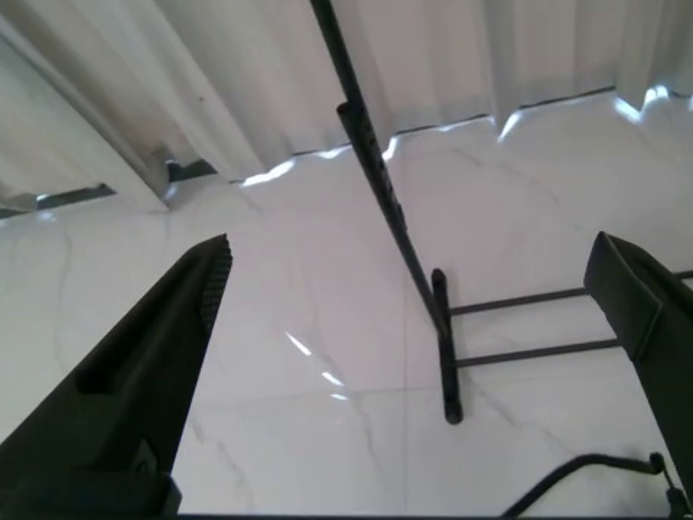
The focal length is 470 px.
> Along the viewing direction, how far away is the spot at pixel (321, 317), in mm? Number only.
1345
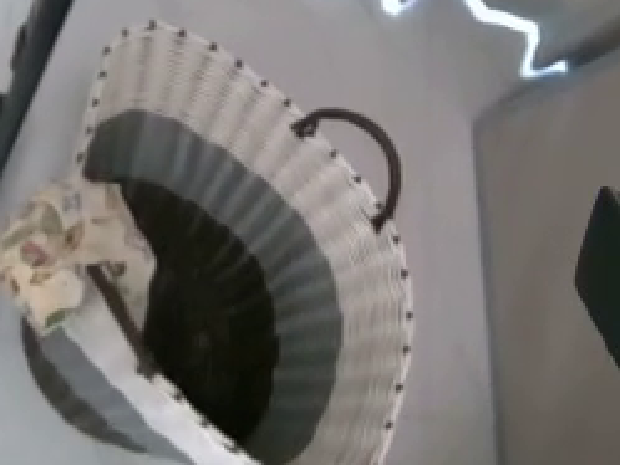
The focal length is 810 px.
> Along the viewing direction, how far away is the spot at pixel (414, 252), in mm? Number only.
1507
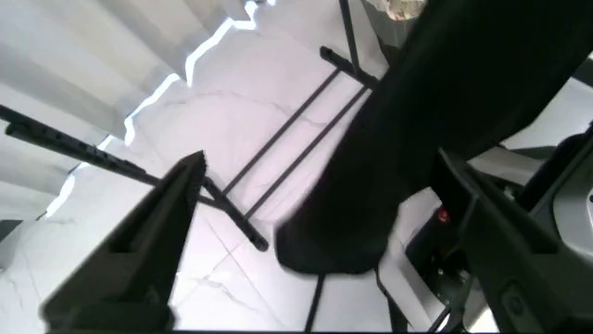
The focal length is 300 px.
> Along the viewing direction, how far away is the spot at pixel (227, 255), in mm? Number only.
1114
